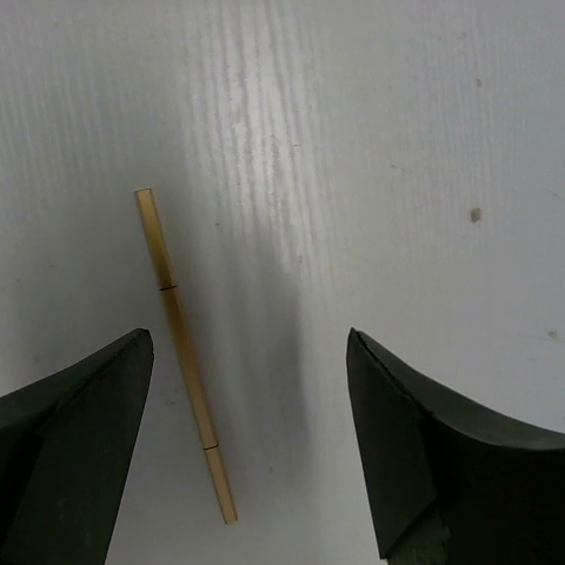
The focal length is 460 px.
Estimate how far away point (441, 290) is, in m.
0.210
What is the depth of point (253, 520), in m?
0.220
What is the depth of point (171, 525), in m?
0.215
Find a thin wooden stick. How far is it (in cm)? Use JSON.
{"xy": [151, 220], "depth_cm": 18.5}
